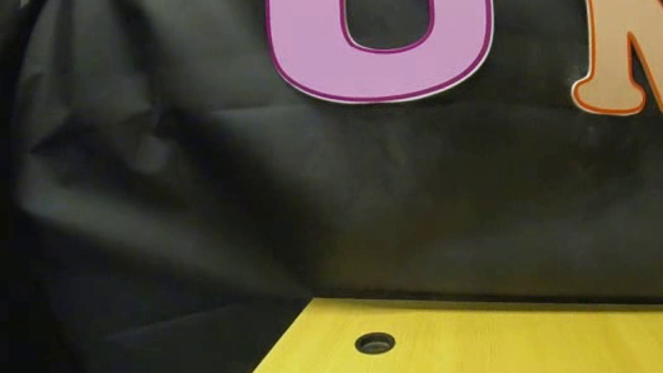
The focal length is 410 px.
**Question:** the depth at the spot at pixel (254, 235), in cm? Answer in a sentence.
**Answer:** From where the picture was taken, the spot at pixel (254, 235) is about 59.4 centimeters away.

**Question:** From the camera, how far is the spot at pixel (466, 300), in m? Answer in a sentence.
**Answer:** From the viewpoint of this photo, the spot at pixel (466, 300) is 0.553 meters away.

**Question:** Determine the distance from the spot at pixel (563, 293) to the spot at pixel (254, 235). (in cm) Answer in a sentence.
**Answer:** From the spot at pixel (563, 293) to the spot at pixel (254, 235) it is 46.7 centimeters.

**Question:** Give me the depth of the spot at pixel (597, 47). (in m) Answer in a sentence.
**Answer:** The spot at pixel (597, 47) appears at a camera distance of 0.408 meters.

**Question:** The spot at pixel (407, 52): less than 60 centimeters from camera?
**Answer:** yes

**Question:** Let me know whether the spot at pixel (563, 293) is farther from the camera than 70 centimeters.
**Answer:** no

